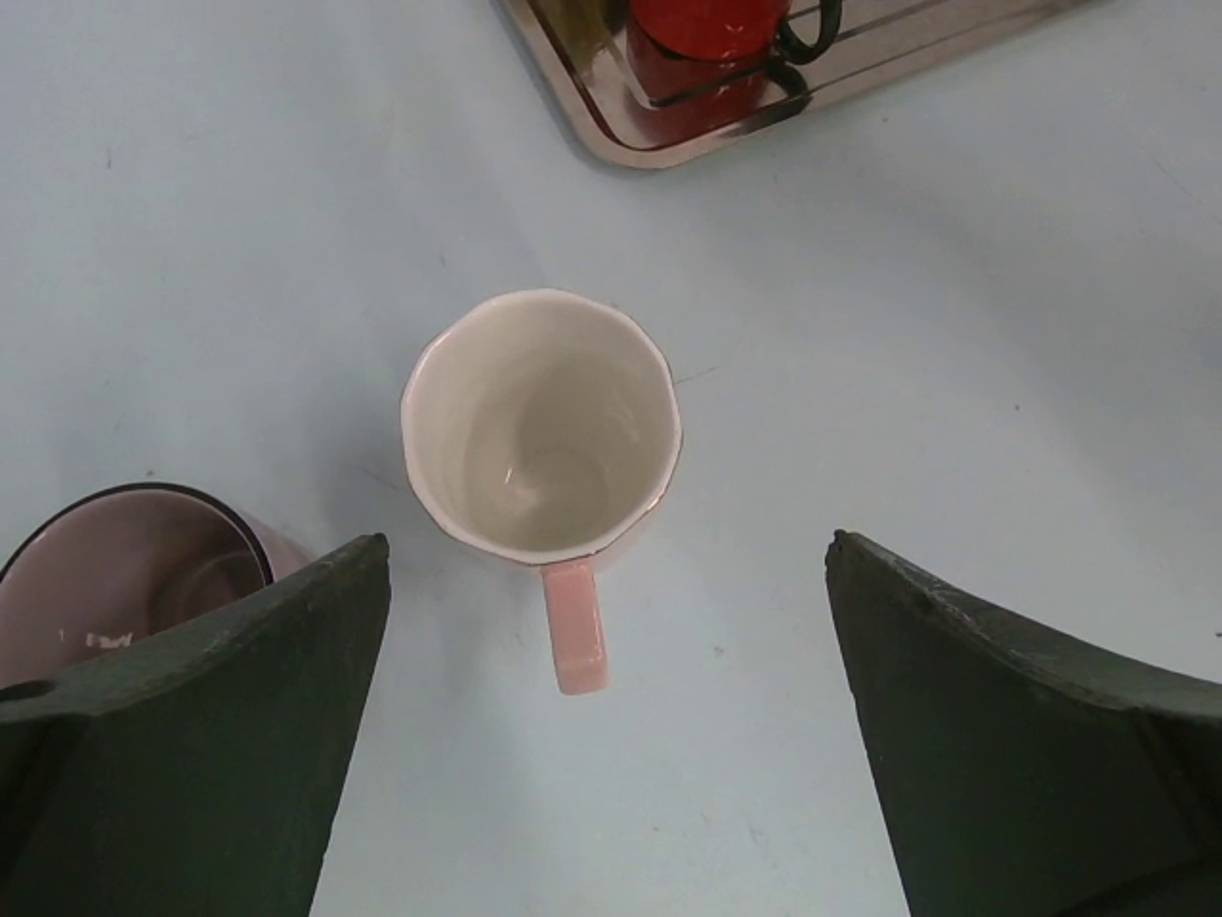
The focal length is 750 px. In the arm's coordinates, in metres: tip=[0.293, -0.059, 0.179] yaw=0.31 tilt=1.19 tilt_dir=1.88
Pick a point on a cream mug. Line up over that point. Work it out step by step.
Cream mug: at (541, 409)
Going straight down, the gripper lands at: (609, 632)
Offset right in the image: about -0.026 m
Offset up in the image: about 0.081 m
Image right, in the arm's axes = (cos(yaw), sin(yaw)) = (cos(0.31), sin(0.31)) = (0.952, 0.305)
Image up, in the arm's axes = (-sin(yaw), cos(yaw)) = (-0.305, 0.952)
Move = offset right * image right + offset up * image up = -0.026 * (0.952, 0.305) + 0.081 * (-0.305, 0.952) = (-0.049, 0.069) m
Target = tip + move = (0.293, -0.059) + (-0.049, 0.069) = (0.244, 0.010) m
Length of the move = sqrt((-0.049)^2 + 0.069^2) = 0.085 m
Already lined up (within 0.02 m)? 0.085 >= 0.02, so no
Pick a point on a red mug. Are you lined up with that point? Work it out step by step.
Red mug: at (707, 29)
Going straight down, the gripper lands at: (609, 632)
Offset right in the image: about 0.049 m
Offset up in the image: about 0.292 m
Image right, in the arm's axes = (cos(yaw), sin(yaw)) = (cos(0.31), sin(0.31)) = (0.952, 0.305)
Image up, in the arm's axes = (-sin(yaw), cos(yaw)) = (-0.305, 0.952)
Move = offset right * image right + offset up * image up = 0.049 * (0.952, 0.305) + 0.292 * (-0.305, 0.952) = (-0.042, 0.293) m
Target = tip + move = (0.293, -0.059) + (-0.042, 0.293) = (0.251, 0.234) m
Length of the move = sqrt((-0.042)^2 + 0.293^2) = 0.296 m
Lined up (within 0.02 m)? 0.296 >= 0.02, so no
